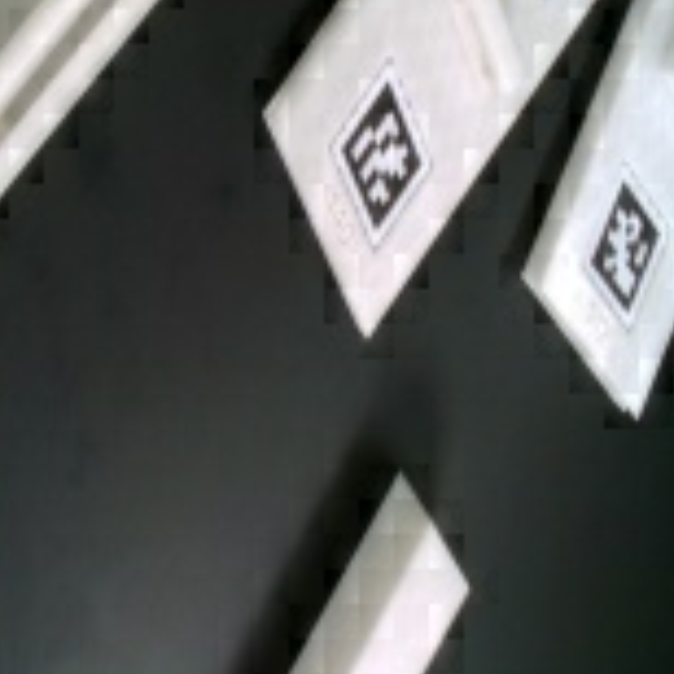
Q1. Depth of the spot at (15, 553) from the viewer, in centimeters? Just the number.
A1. 22.4

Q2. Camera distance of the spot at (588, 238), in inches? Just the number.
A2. 9.9

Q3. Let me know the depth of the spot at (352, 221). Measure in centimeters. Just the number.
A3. 22.8

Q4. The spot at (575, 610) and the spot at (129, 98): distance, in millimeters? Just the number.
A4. 206

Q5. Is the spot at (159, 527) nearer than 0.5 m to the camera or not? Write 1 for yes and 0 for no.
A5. 1

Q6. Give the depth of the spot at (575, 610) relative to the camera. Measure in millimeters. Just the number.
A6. 287

